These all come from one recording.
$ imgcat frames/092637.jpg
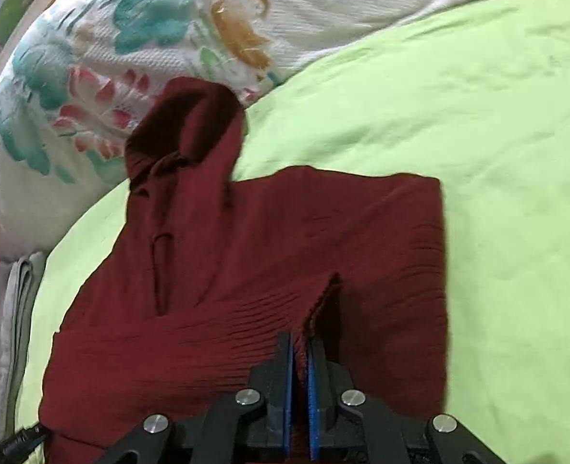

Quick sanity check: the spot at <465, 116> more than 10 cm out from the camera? Yes.
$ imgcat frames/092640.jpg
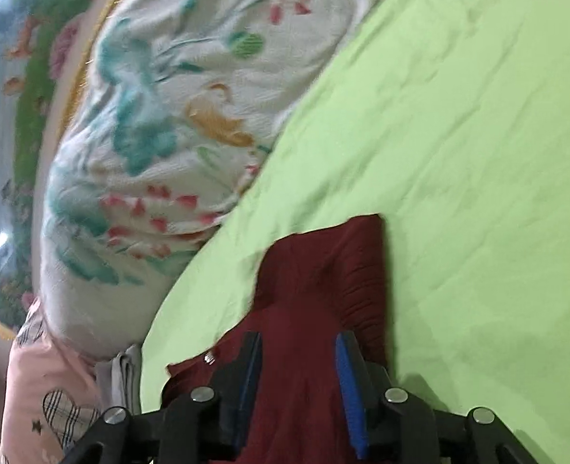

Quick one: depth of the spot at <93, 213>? About 48.8 cm from the camera.
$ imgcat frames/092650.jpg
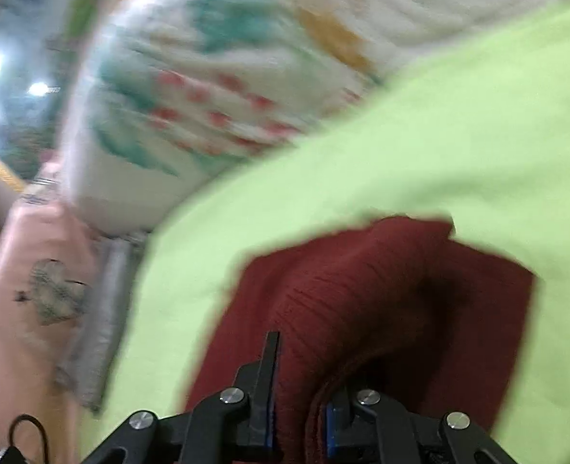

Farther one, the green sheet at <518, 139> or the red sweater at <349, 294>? Looks like the green sheet.
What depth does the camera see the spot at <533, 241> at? The spot at <533, 241> sits about 13.4 cm away.
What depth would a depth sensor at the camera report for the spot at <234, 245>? Close to 41.6 cm.
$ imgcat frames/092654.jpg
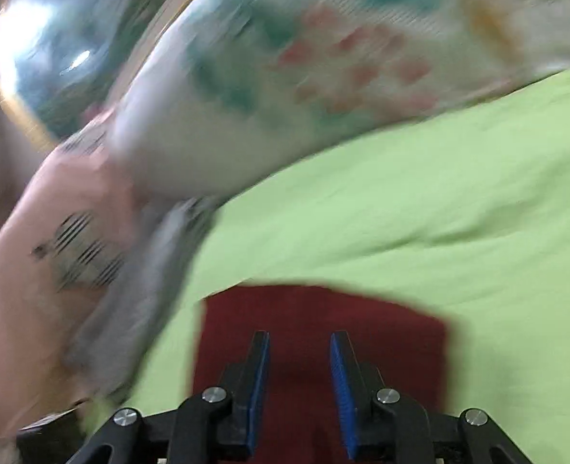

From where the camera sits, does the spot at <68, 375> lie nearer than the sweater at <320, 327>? No.
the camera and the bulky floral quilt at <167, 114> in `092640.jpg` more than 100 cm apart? No.
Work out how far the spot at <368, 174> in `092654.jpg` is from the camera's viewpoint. Around 39.9 cm.
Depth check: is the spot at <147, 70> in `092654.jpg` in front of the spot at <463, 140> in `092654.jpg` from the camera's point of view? No.
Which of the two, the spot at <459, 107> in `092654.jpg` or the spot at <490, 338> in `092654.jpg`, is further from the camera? The farther one is the spot at <459, 107> in `092654.jpg`.
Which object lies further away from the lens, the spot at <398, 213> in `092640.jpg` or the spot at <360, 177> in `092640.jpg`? I'd go with the spot at <360, 177> in `092640.jpg`.
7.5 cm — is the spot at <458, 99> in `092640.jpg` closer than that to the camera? No.
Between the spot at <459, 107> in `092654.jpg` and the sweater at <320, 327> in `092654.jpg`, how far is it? roughly 37.6 cm
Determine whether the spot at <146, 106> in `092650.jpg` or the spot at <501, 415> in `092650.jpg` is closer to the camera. Pretty sure it's the spot at <501, 415> in `092650.jpg`.
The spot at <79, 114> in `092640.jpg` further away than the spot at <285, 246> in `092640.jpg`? Yes.
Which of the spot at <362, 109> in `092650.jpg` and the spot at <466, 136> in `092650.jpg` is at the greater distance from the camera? The spot at <362, 109> in `092650.jpg` lies farther out.
